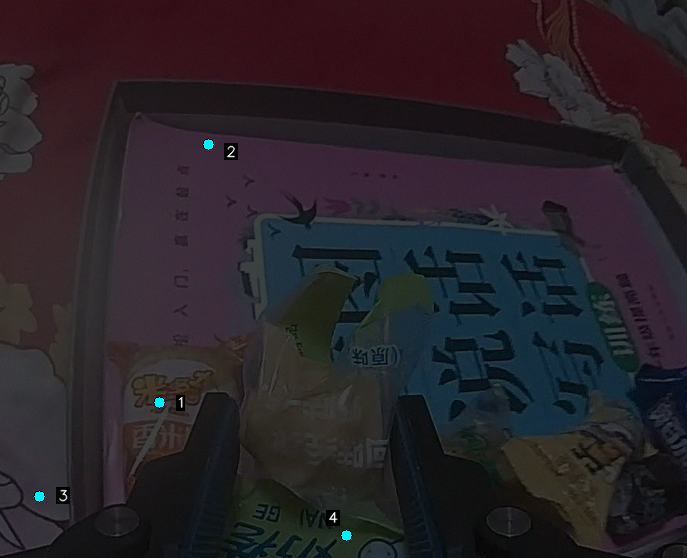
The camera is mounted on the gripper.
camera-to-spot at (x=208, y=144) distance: 0.256 m.
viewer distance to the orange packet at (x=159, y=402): 0.156 m.
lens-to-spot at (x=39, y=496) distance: 0.154 m.
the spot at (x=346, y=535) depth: 0.106 m.
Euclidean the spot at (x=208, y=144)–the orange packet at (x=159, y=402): 0.140 m.
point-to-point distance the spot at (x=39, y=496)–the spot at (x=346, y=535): 0.108 m.
